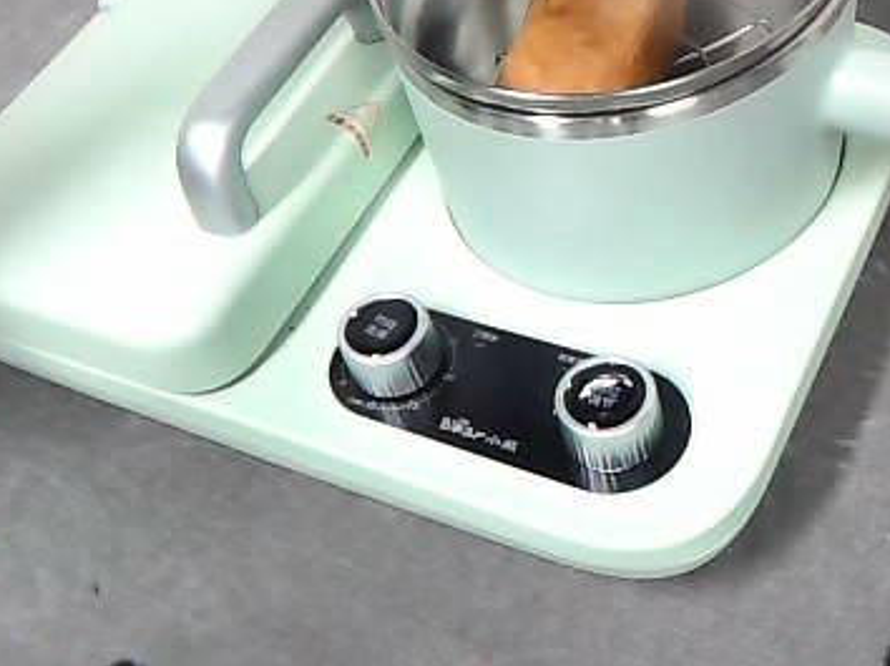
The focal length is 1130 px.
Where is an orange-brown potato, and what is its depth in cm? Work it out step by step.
Pixel: (602, 26)
Edge pixels: (526, 15), (685, 15)
Apparent size = 685 - 526 = 159 px
Physical size ~ 5.6 cm
Distance from the camera = focal length * physical size / apparent size = 1130 * 5.6 / 159 = 39.8 cm
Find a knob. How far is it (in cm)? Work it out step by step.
Pixel: (607, 400)
Edge pixels: (592, 358), (629, 467)
Apparent size = sqrt((629 - 592)**2 + (467 - 358)**2) = 115 px
Physical size ~ 3.9 cm
Distance from the camera = focal length * physical size / apparent size = 1130 * 3.9 / 115 = 38.3 cm
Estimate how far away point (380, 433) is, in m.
0.389
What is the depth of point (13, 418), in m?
0.494
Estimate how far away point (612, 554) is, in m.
0.354
